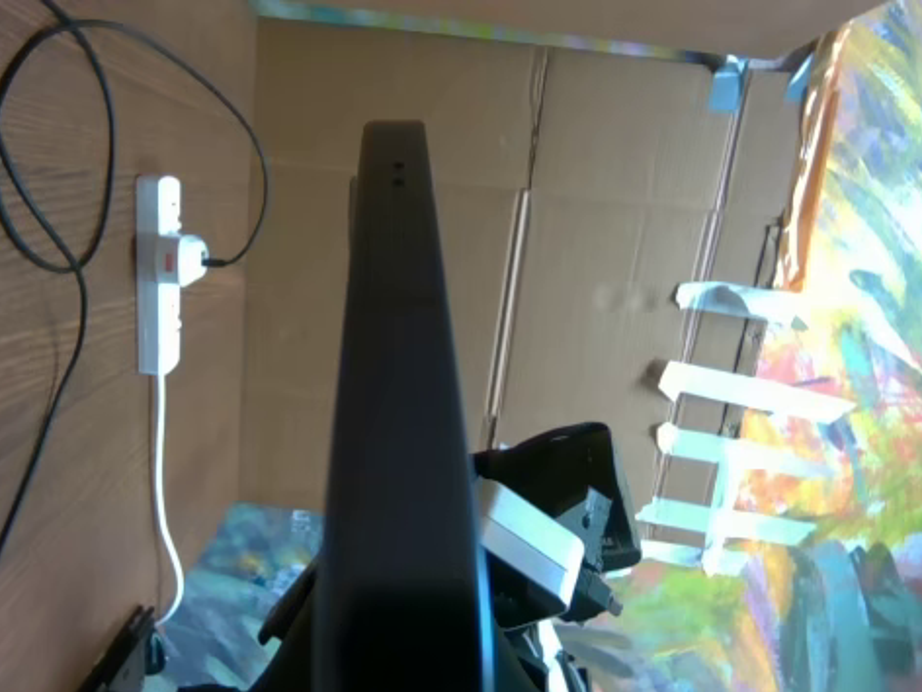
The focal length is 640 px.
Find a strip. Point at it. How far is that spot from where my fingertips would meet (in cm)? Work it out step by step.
Where the fingertips would meet: at (399, 578), depth ≈ 9.5 cm
Strip: at (770, 397), depth ≈ 107.8 cm
Ahead = object depth - fingertip depth = 107.8 - 9.5 = 98.3 cm
Right of the fingertips ≈ 62.3 cm
Down from the fingertips ≈ 4.3 cm
Distance = sqrt(ahead^2 + right^2 + down^2) = sqrt(98.3^2 + 62.3^2 + 4.3^2) = 116.5 cm
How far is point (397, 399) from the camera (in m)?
0.083
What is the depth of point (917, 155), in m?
0.986
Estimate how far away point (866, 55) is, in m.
0.954
